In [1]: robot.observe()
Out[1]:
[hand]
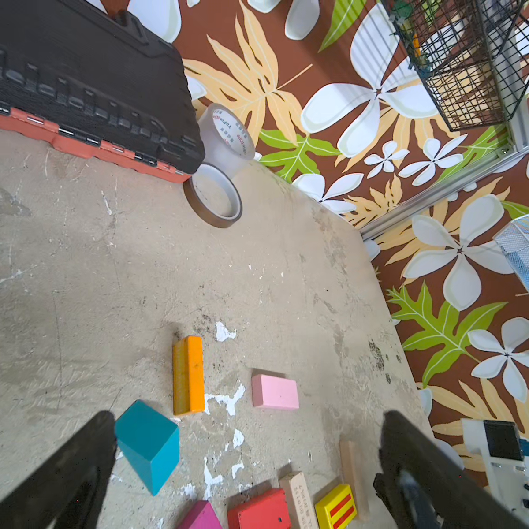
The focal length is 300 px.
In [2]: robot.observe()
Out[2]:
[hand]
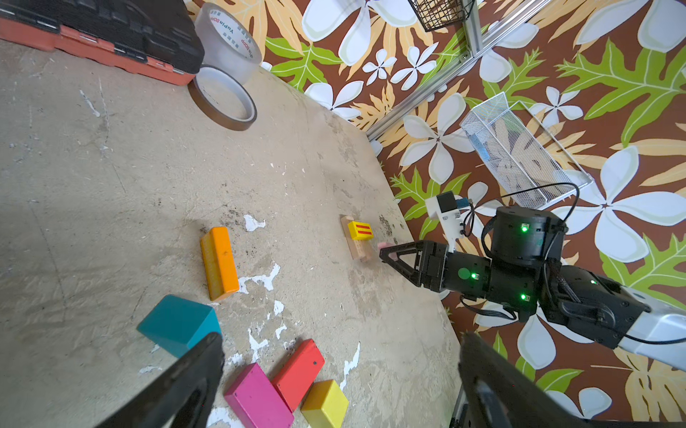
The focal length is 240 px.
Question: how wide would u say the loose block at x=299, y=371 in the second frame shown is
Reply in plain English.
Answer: Probably around 1.4 inches.

